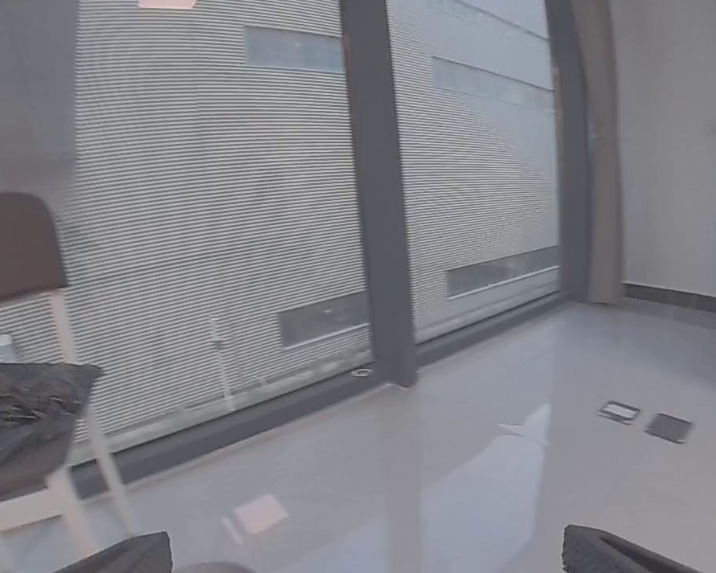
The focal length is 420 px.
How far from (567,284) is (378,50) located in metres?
1.666

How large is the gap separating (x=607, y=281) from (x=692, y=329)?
58.0cm

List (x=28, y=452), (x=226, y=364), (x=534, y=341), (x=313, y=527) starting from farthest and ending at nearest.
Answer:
(x=534, y=341) > (x=226, y=364) > (x=313, y=527) > (x=28, y=452)

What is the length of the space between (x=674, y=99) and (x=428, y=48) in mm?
1442

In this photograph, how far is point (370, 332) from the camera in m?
1.506

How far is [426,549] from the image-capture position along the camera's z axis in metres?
0.739

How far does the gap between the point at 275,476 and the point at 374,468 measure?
10.60 inches

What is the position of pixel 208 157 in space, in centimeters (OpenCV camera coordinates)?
(-42.7, -37.4, 114.9)

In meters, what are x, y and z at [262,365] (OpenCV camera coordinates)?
(-0.310, 0.250, 1.314)

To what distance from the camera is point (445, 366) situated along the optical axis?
1648 millimetres

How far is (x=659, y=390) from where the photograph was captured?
1214 mm

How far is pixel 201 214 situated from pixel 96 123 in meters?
0.384

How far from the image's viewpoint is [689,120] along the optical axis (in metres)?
1.788

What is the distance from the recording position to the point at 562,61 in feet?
6.404

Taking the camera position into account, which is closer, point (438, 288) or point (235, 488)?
point (235, 488)

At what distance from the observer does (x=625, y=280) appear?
2.208 metres

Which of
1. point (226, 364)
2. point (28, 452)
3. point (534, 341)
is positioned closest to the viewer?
point (28, 452)

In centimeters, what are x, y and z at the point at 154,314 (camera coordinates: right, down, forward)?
(-57.7, 7.1, 111.3)

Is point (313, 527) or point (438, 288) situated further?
point (438, 288)

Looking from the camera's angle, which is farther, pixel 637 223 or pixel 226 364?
pixel 637 223

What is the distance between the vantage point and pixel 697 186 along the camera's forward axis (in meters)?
1.818

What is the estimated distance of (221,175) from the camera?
46.32 inches

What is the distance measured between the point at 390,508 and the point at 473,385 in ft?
2.249
